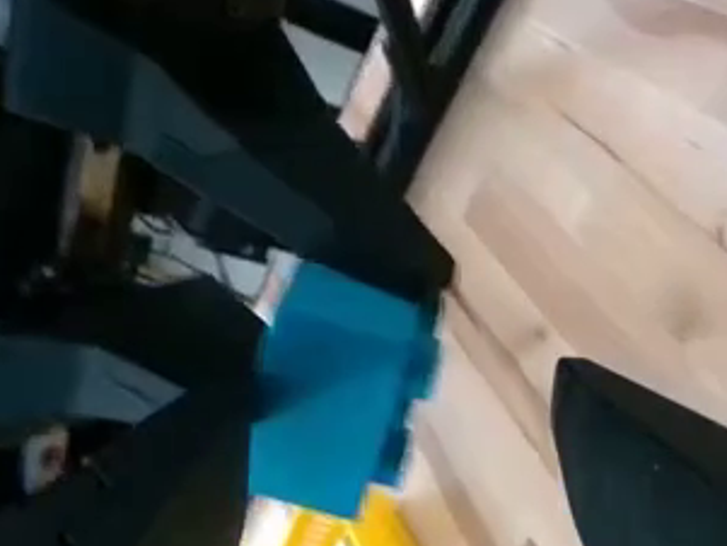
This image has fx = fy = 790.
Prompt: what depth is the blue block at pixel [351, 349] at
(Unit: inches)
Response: 4.2 inches

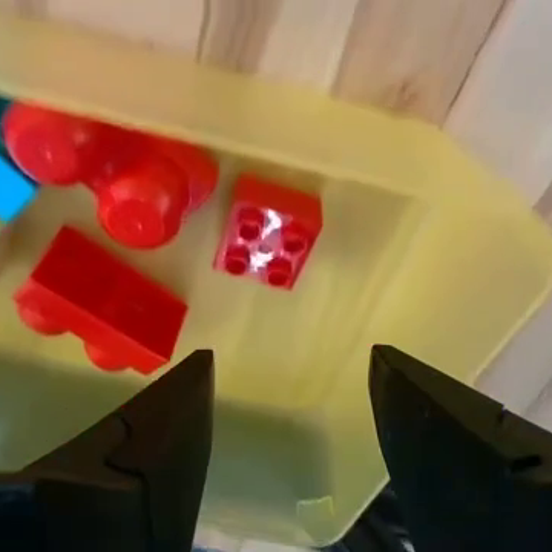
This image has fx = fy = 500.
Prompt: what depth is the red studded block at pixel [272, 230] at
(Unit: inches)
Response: 6.7 inches

